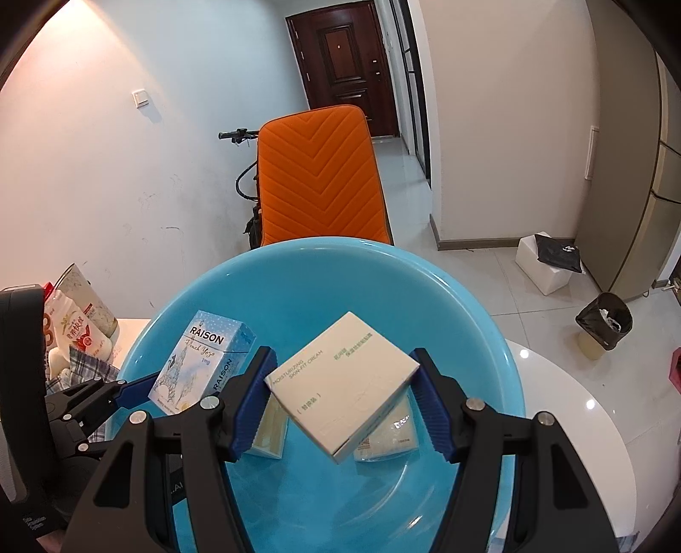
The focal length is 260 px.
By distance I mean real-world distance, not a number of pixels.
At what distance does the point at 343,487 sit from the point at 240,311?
196 mm

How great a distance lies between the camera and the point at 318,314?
0.263 m

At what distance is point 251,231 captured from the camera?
58.69 inches

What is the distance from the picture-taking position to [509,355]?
125mm

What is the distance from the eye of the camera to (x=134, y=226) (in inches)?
32.52

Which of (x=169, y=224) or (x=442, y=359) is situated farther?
(x=169, y=224)

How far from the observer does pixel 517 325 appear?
38.59 inches

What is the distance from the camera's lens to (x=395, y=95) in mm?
2748

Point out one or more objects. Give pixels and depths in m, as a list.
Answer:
- cream box (345, 383): 0.096 m
- basin (324, 272): 0.239 m

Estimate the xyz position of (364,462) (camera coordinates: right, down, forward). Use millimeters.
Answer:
(21, 157, 192)

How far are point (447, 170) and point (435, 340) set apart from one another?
46.41 inches

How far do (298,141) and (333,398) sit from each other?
0.773m

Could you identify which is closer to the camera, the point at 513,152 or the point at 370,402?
the point at 370,402

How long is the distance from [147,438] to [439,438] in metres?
0.091

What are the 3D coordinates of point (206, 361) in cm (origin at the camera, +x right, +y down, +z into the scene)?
(-9.0, 5.2, 15.6)

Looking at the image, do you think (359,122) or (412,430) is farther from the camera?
(359,122)

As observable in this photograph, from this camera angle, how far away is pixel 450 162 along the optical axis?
1069 mm

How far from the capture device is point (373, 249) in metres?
0.215
